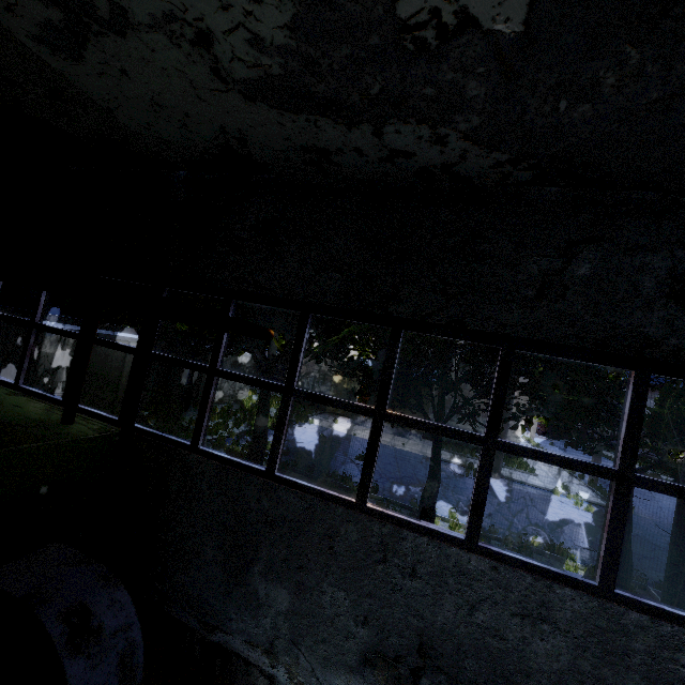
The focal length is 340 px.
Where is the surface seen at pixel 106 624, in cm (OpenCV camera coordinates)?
(-206, 246, 298)

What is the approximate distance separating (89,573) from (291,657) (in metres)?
2.69

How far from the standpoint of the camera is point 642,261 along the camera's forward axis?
3668 millimetres

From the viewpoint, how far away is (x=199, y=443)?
507 cm

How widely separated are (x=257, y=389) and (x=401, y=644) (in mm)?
30116

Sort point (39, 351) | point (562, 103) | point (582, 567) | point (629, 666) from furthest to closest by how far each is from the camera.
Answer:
point (39, 351), point (582, 567), point (629, 666), point (562, 103)

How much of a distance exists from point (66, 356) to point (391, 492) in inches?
526

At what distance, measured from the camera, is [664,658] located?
3.27m

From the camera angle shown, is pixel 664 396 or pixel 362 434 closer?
pixel 362 434

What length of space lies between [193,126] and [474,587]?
6.42 metres

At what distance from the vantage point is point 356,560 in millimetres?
4184

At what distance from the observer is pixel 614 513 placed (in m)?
3.53

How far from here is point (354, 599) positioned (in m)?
4.14

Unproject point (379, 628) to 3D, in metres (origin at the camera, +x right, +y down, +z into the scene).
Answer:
(0.43, 3.36, 4.02)

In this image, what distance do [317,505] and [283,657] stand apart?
1.92 metres

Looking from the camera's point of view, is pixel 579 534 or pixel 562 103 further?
pixel 579 534

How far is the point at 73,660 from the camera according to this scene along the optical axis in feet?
8.77

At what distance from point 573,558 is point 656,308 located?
1025 cm

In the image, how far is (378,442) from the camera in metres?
4.30

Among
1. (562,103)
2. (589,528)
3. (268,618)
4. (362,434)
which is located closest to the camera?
(562,103)

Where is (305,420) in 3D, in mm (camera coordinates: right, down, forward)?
(-2390, 5023, 22172)

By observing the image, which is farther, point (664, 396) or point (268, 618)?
point (664, 396)

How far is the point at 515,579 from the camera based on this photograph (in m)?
3.69
